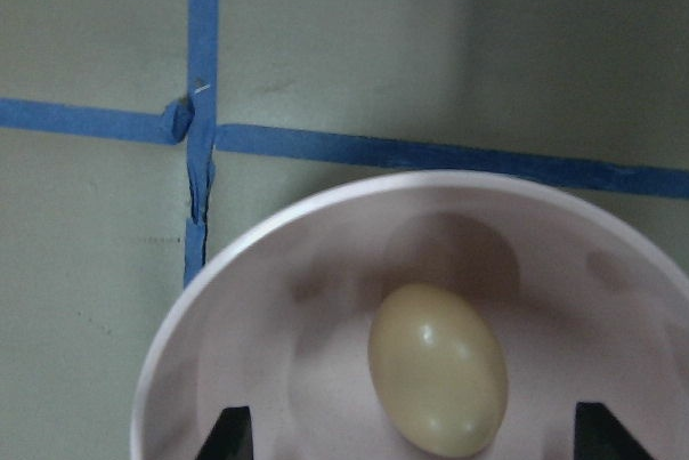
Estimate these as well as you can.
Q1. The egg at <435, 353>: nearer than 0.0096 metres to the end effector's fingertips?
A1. No

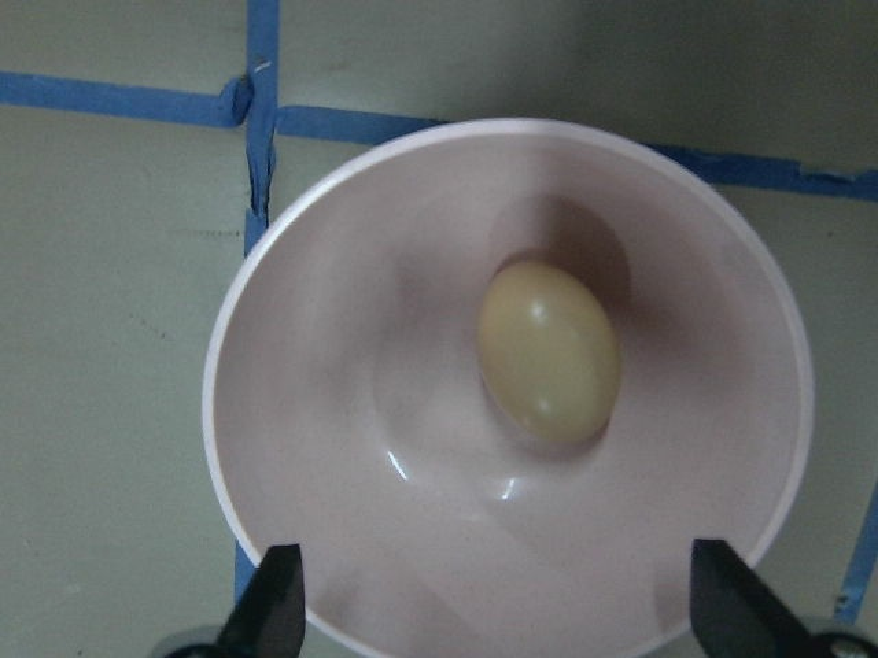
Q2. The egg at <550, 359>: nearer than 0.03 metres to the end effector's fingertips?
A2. No

